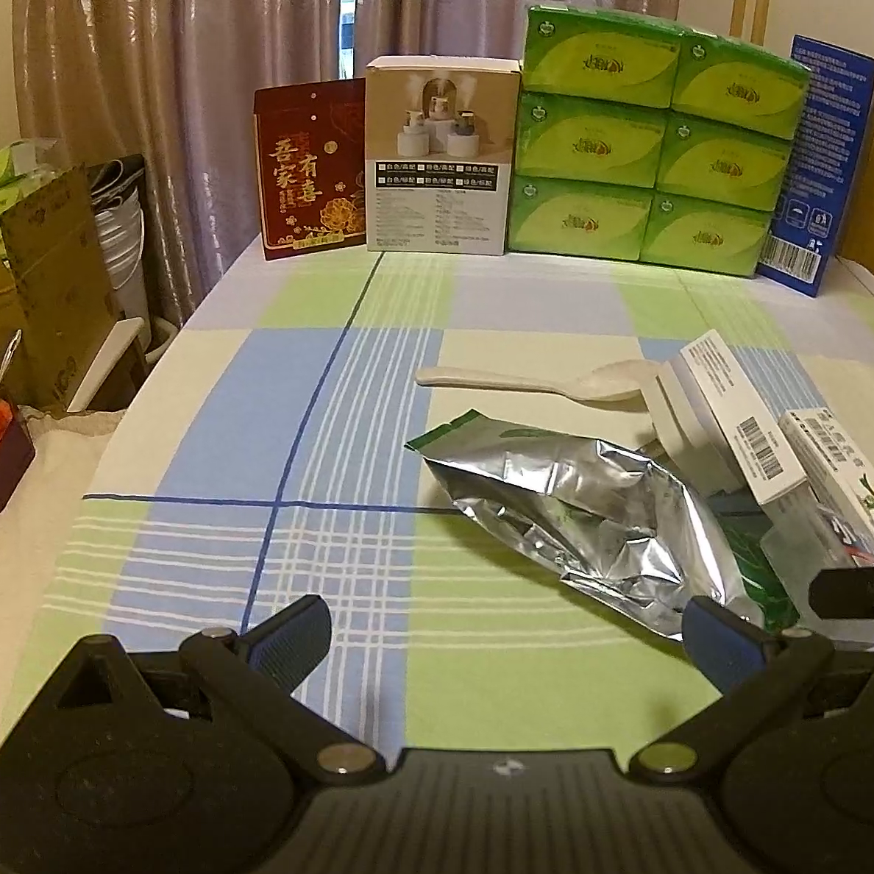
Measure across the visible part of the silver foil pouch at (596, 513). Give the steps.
Actual size ≈ 6.4 cm
Endpoints: (556, 574), (638, 452)
Size in the image = √((638 - 556)² + (574 - 452)²) = 147 px
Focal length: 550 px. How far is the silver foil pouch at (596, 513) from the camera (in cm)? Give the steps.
Depth = focal length × actual size / size in the image = 550 × 6.4 / 147 = 23.9 cm
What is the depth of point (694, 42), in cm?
34.2
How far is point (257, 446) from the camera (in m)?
0.29
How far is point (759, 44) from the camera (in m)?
0.69
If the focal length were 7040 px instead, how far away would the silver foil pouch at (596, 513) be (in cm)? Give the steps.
Depth = focal length × actual size / size in the image = 7040 × 6.4 / 147 = 306.5 cm
